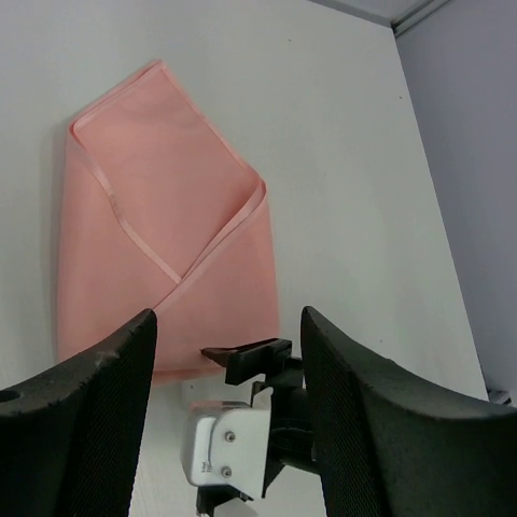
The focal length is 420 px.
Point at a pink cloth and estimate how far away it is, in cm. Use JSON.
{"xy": [166, 232], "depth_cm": 43.1}
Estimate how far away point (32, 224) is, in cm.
35.9
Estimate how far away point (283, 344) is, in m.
0.35
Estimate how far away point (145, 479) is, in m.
0.37
